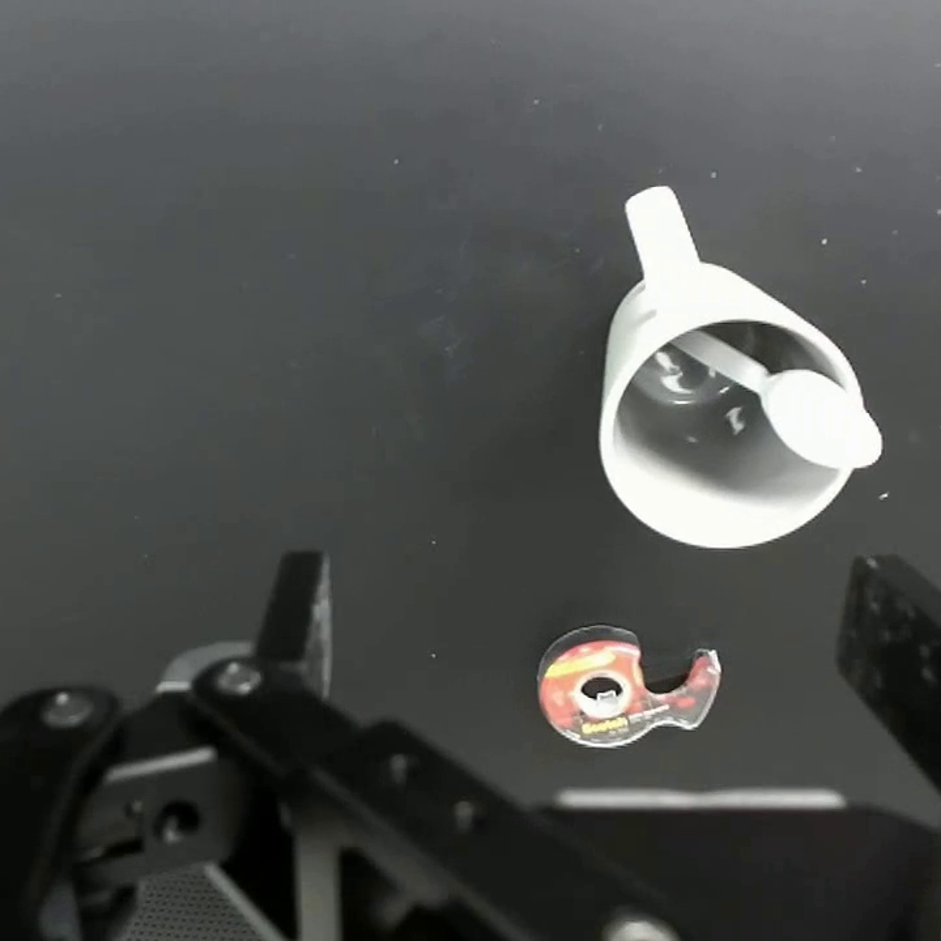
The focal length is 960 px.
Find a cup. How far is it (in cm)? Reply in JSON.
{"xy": [689, 512], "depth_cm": 35.3}
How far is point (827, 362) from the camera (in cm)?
31.6
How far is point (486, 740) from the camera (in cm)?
55.1
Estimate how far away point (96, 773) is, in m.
0.100
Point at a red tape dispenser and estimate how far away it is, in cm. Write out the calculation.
Pixel: (597, 726)
Edges: (540, 672), (707, 712)
Size in the image = √((707 - 540)² + (712 - 672)²) = 172 px
Actual size ≈ 9.0 cm
Depth = focal length × actual size / size in the image = 960 × 9.0 / 172 = 50.2 cm
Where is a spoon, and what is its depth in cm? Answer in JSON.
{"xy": [810, 417], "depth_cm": 32.9}
